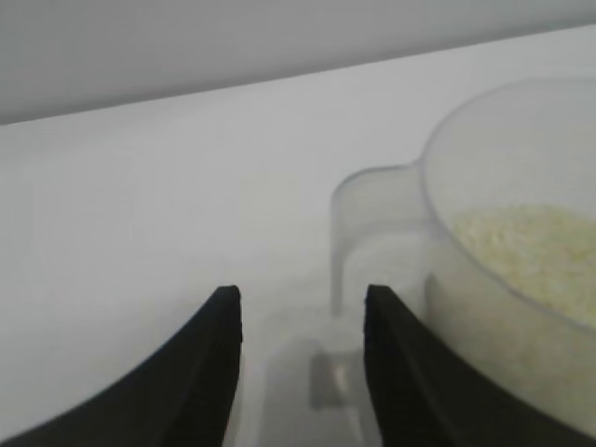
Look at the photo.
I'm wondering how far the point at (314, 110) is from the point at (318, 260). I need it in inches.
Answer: ~4.3 in
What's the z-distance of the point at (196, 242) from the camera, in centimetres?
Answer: ~18.3 cm
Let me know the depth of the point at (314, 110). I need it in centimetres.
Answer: ~25.4 cm
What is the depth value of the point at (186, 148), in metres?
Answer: ~0.236 m
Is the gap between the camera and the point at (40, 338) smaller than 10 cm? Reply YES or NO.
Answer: NO
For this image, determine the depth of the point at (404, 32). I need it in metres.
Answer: ~0.294 m
